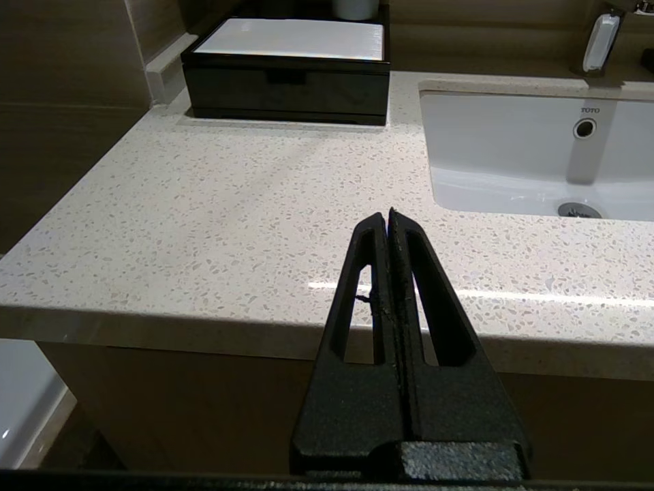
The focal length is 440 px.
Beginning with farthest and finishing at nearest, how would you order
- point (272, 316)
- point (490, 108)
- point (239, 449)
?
point (490, 108) > point (239, 449) > point (272, 316)

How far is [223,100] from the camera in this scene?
1.583 feet

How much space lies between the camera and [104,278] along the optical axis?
0.316 metres

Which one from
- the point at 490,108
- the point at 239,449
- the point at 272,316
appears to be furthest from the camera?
the point at 490,108

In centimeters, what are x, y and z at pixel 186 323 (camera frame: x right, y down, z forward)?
(-9.1, 5.1, 29.5)

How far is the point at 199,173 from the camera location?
41.9 centimetres

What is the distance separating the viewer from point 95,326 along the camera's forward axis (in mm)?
306

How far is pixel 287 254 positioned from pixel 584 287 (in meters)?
0.211

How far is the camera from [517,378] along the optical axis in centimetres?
29.9

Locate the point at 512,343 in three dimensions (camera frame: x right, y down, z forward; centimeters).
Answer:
(11.7, 6.1, 27.1)

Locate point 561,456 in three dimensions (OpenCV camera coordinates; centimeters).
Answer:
(20.4, 18.4, 37.2)

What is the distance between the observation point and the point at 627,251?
32.1 cm

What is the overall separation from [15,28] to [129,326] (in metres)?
0.384

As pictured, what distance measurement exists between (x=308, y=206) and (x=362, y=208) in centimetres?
4.6

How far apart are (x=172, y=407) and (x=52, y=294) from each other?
5.39 inches

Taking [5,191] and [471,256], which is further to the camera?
[5,191]

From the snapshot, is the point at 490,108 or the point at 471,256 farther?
the point at 490,108

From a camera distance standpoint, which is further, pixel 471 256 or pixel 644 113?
pixel 644 113

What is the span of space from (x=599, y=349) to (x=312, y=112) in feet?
1.160

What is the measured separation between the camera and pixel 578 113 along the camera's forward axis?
58.5cm

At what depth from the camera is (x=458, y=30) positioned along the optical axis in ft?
2.153

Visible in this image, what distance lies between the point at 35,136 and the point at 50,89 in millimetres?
74

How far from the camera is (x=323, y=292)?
29.8 centimetres
